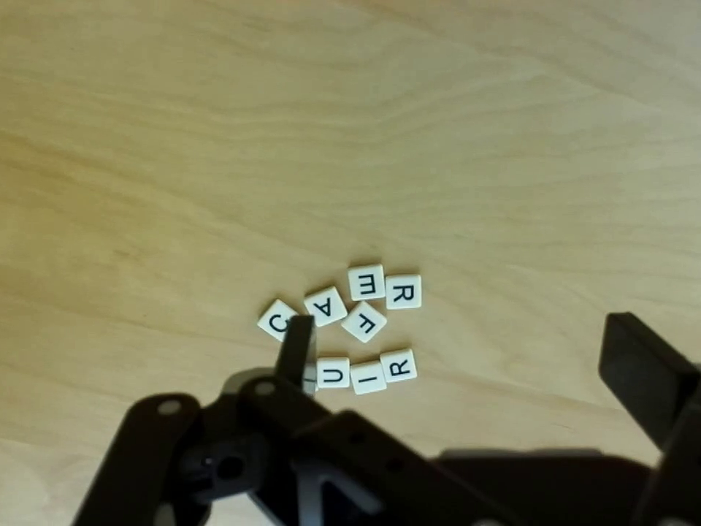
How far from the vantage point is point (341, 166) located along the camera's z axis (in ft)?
0.86

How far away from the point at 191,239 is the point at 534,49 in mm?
189

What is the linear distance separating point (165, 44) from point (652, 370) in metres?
0.23

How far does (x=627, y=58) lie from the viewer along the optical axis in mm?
242

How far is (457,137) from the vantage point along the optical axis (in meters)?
0.26

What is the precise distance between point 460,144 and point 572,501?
0.655 feet

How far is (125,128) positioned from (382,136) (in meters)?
0.12

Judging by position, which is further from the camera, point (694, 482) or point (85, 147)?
point (85, 147)

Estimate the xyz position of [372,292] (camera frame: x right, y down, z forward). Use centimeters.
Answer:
(1.2, 1.6, 28.8)

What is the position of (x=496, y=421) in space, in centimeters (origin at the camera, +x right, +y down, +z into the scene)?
(9.0, 9.7, 32.6)

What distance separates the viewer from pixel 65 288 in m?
0.29

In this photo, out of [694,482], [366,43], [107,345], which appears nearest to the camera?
[694,482]

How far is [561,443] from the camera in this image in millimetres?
333

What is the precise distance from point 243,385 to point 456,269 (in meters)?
0.19

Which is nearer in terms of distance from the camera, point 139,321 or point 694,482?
point 694,482

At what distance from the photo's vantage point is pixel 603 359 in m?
0.16

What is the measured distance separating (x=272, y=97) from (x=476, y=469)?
20.3 centimetres

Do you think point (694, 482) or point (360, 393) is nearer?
point (694, 482)

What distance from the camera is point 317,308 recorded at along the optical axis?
291 mm

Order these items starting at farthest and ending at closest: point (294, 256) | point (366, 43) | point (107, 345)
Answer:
point (107, 345) → point (294, 256) → point (366, 43)

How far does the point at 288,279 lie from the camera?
0.942ft

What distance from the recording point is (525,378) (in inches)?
12.37

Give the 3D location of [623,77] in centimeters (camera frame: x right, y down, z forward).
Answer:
(12.6, -8.6, 24.6)
